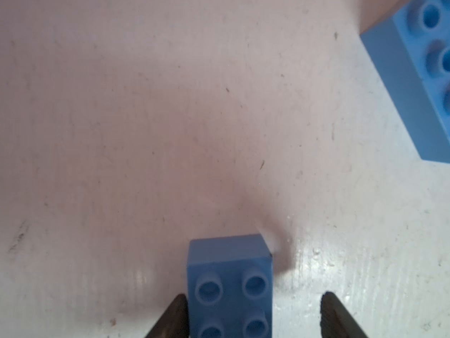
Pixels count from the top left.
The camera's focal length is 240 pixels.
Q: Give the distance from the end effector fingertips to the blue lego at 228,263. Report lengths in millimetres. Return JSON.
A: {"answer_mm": 25}
